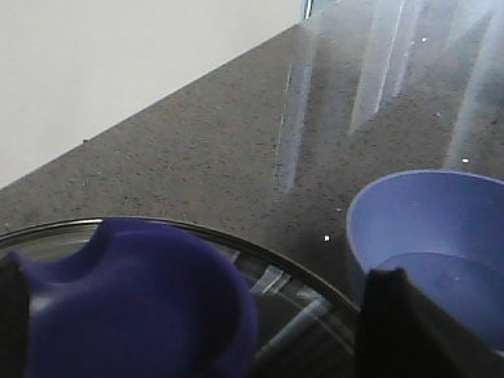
Is the light blue bowl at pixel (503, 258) within a radius of 200 millimeters around the gripper fingertips? -> no
